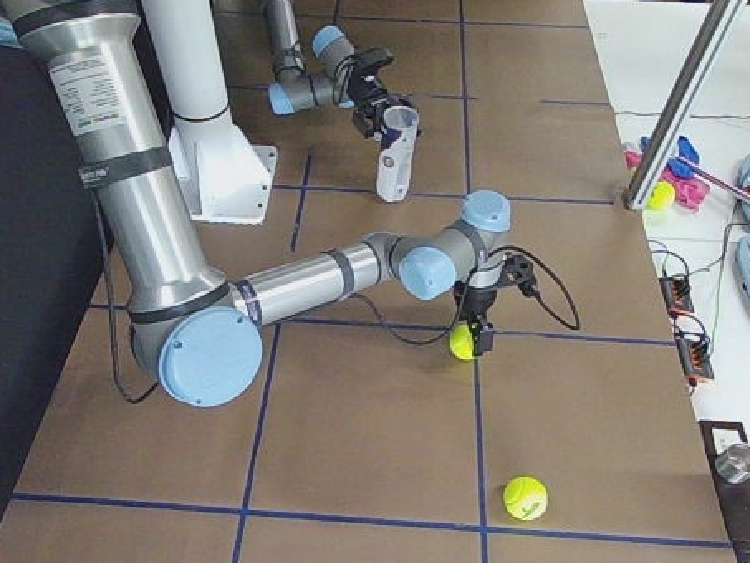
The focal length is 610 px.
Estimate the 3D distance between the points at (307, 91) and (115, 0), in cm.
94.1
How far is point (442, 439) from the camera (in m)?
1.10
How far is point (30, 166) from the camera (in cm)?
115.0
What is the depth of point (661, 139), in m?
1.30
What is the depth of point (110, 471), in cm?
106.5
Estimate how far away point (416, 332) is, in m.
1.24
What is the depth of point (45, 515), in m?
1.02
